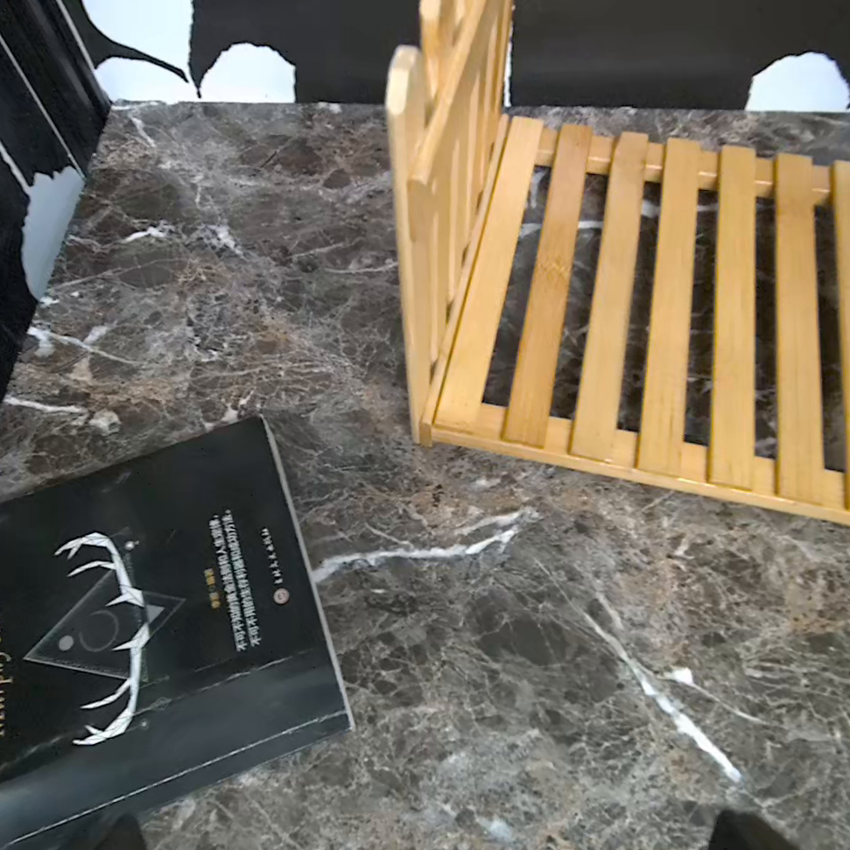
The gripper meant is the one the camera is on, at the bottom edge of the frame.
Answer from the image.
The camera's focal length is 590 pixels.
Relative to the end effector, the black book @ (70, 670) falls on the left.
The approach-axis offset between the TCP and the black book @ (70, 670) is 13.2 centimeters.
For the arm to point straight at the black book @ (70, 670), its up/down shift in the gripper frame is 8.4 centimeters down.
